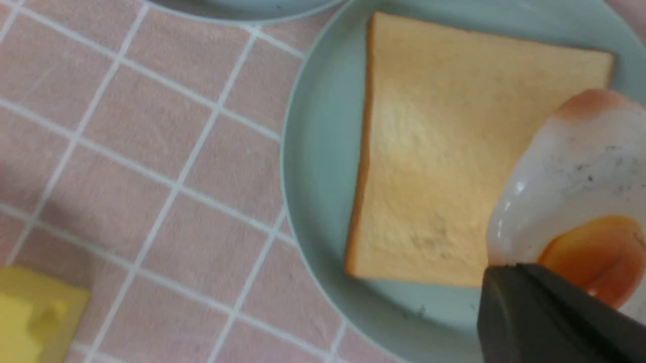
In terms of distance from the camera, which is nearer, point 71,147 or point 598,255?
point 598,255

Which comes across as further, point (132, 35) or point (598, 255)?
point (132, 35)

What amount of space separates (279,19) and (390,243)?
0.111 meters

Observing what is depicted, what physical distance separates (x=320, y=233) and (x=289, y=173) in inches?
1.26

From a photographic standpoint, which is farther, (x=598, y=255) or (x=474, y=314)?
(x=474, y=314)

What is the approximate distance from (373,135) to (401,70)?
0.033 metres

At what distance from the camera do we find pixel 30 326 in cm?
17.0

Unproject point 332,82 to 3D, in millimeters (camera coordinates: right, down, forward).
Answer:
(0, -52, 222)

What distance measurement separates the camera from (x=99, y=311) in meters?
0.207

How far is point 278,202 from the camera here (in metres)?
0.219

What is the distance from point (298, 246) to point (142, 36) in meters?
0.124

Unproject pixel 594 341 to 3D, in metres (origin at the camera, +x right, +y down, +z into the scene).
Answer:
(0.047, 0.027, 0.082)

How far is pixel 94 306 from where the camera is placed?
8.13 inches

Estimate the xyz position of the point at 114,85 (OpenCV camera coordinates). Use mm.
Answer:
(-102, -49, 215)

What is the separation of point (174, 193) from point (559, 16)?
0.205 meters

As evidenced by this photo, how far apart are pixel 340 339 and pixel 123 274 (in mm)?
105

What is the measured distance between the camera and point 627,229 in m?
0.113

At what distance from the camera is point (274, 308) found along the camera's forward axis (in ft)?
0.708

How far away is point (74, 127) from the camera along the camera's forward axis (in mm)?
211

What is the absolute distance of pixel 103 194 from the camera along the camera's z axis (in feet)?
0.691

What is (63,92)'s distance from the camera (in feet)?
0.696
